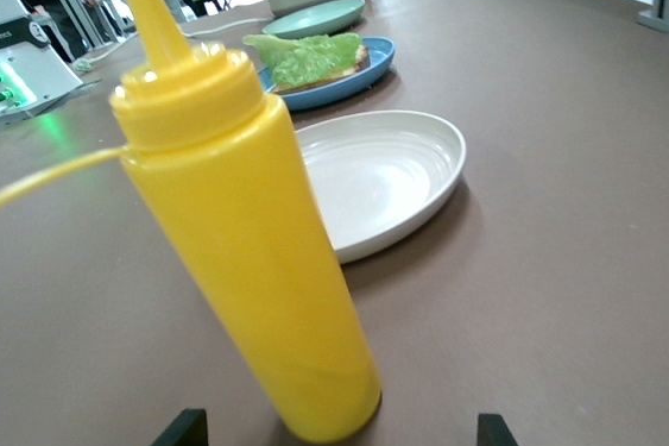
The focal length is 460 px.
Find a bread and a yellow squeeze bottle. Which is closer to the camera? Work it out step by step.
Bread: at (363, 56), depth ≈ 56.0 cm
Yellow squeeze bottle: at (214, 161), depth ≈ 11.3 cm
Depths: 11.3 < 56.0
Closer: yellow squeeze bottle
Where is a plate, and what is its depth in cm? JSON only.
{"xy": [383, 169], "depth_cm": 35.9}
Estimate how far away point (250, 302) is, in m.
0.14
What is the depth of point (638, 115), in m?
0.35
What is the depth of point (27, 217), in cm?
47.8
